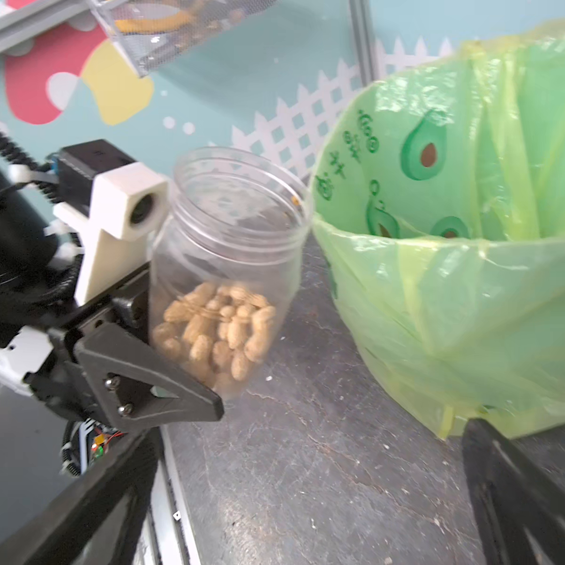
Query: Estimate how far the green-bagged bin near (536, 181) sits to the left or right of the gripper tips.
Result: Right 216 mm.
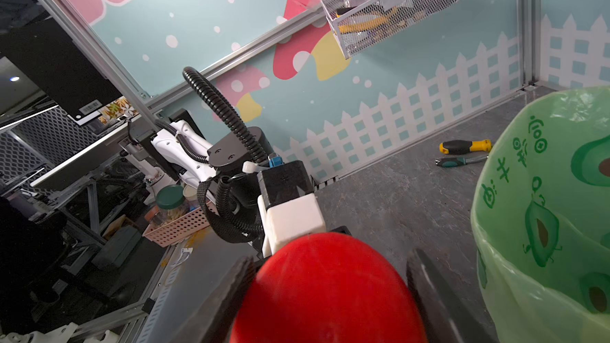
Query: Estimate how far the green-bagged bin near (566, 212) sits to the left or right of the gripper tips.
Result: Right 258 mm.
